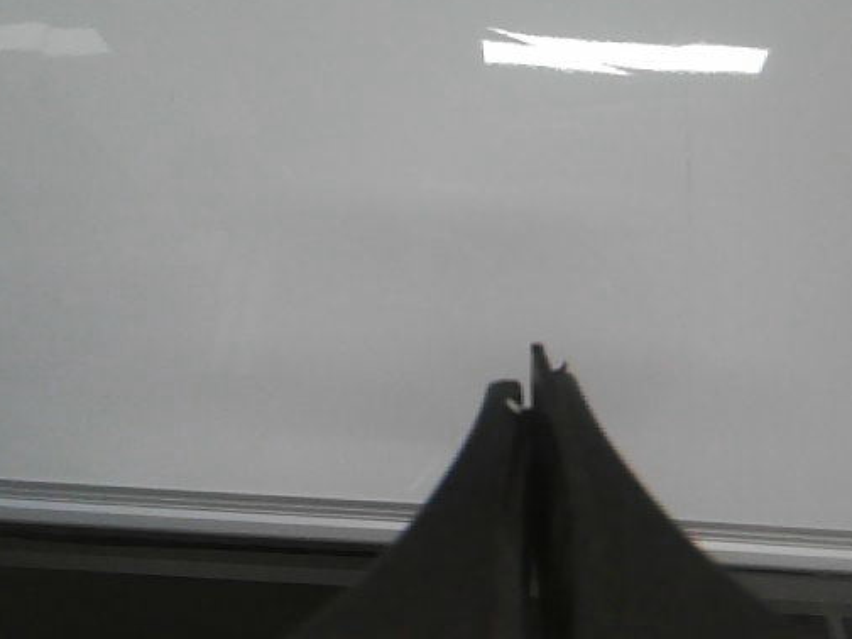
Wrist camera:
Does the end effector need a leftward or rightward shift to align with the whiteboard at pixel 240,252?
Left

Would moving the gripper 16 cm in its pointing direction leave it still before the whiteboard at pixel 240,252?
Yes

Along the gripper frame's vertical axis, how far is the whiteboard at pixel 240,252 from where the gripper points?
7.0 cm down

